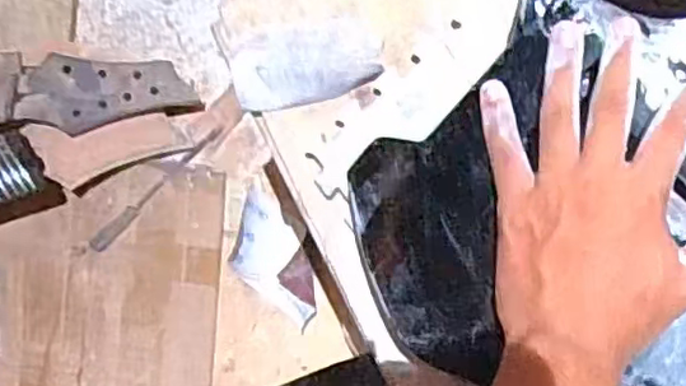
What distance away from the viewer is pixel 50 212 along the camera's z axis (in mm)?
969

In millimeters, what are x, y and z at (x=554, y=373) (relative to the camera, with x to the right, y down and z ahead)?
(98, 83, 335)

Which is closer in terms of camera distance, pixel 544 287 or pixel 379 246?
pixel 544 287

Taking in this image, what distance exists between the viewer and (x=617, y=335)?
35.0cm

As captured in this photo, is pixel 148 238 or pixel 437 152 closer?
pixel 437 152

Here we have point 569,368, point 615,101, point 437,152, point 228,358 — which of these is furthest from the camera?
point 228,358

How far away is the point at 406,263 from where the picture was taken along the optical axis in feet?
1.372

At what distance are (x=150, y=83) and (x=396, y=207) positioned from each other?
55.3cm

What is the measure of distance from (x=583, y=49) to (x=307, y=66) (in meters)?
0.170

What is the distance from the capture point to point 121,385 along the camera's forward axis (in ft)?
3.141

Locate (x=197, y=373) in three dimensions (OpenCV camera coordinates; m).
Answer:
(-0.173, 0.222, 0.940)

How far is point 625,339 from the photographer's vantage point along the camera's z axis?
350 millimetres

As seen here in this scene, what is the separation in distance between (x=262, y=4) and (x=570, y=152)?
8.84 inches

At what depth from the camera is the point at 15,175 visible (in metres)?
0.917

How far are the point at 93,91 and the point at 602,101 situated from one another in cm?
66.3

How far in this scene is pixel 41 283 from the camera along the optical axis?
0.980 metres

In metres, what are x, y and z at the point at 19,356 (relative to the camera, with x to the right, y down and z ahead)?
(-0.390, 0.205, 0.985)

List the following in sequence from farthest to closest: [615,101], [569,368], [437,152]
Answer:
[437,152] → [615,101] → [569,368]

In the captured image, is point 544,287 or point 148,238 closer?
point 544,287

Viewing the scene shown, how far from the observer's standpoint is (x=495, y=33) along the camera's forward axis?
0.455 metres

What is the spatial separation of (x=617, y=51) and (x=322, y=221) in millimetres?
205

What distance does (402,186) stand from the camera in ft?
1.373

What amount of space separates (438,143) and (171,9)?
611mm
